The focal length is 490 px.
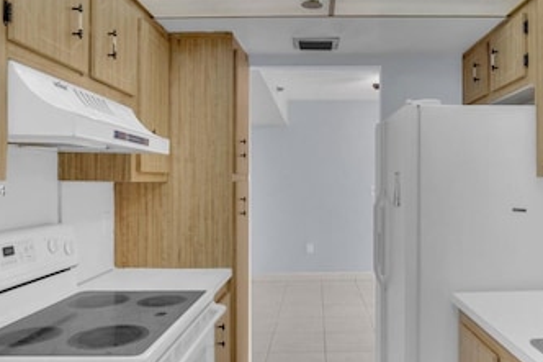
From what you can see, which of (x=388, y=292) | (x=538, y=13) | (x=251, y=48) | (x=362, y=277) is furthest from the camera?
(x=362, y=277)

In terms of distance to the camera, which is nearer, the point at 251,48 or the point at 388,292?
the point at 388,292

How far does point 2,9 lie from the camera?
1.38 m

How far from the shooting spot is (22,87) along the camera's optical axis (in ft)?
4.58

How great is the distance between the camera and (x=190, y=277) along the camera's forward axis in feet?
8.01

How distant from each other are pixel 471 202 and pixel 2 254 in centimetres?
182

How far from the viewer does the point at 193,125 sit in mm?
2731

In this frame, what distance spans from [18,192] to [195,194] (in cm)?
92

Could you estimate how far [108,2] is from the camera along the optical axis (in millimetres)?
2018

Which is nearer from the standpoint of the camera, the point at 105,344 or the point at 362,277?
the point at 105,344

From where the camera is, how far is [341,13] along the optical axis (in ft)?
7.81

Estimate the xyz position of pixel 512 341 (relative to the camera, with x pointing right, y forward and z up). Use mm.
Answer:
(757, 1444, -502)

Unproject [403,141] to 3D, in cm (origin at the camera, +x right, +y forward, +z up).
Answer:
(62, 223, 18)

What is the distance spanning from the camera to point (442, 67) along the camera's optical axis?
10.4 feet

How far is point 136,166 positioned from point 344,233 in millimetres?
4654

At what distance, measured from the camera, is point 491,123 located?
207 centimetres

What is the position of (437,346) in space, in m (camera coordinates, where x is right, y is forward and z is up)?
(0.74, 2.07, -0.73)

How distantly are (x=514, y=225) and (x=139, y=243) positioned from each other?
1905 millimetres

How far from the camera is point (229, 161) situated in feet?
8.83

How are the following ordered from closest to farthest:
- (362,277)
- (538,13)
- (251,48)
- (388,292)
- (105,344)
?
(105,344), (538,13), (388,292), (251,48), (362,277)

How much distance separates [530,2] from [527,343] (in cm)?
150

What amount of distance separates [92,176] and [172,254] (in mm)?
681

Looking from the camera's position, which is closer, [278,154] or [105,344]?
[105,344]
